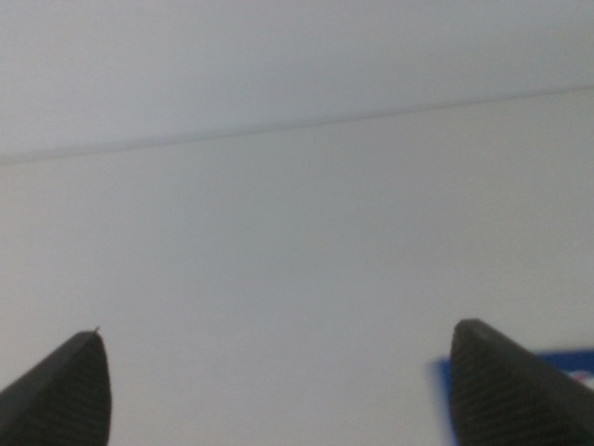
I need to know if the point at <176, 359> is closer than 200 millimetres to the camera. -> no
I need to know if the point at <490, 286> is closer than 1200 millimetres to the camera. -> yes
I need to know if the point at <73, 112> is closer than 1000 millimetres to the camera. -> yes
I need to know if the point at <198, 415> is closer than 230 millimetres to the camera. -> no
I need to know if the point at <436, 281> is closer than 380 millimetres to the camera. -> no
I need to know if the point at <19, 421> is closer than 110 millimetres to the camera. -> yes
